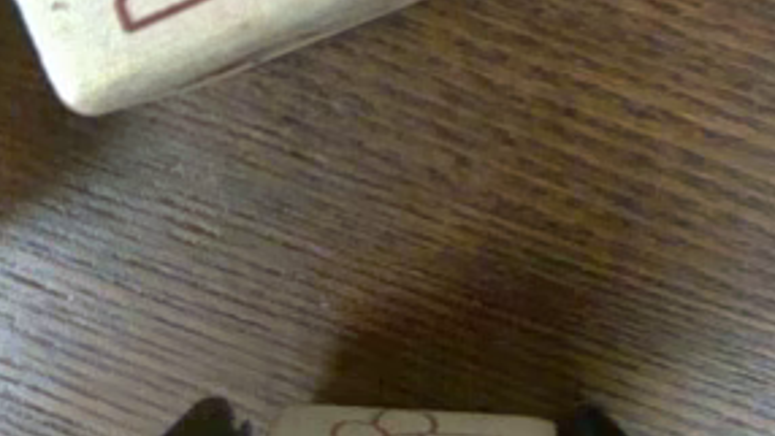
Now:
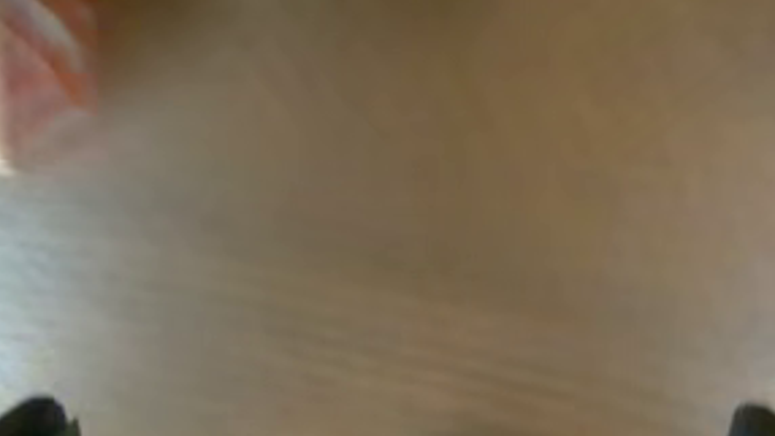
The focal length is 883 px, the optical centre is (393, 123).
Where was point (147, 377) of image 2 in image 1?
out of view
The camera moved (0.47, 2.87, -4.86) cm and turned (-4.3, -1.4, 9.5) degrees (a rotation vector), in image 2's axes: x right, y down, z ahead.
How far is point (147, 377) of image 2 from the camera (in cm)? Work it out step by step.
In image 1: out of view, so can't triangulate
Depth ≈ 17.6 cm
